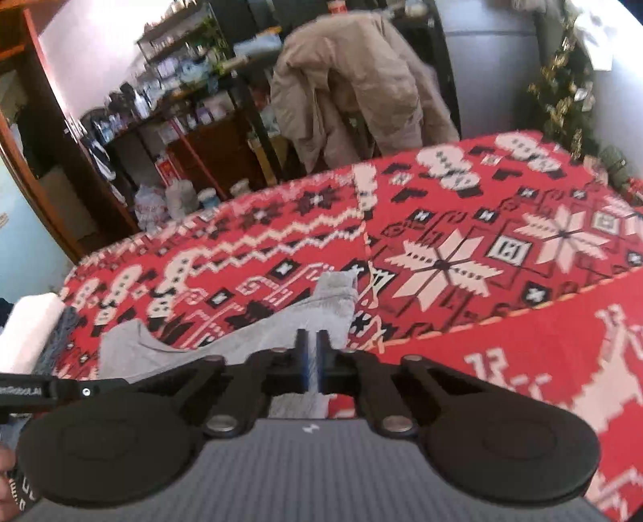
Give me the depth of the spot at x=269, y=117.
148.2 cm
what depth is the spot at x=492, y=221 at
24.4 cm
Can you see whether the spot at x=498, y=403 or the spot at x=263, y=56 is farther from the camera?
the spot at x=263, y=56
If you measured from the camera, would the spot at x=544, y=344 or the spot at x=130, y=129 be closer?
the spot at x=544, y=344
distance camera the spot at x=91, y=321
35.6 cm
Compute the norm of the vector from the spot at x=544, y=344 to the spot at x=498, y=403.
14.4 cm
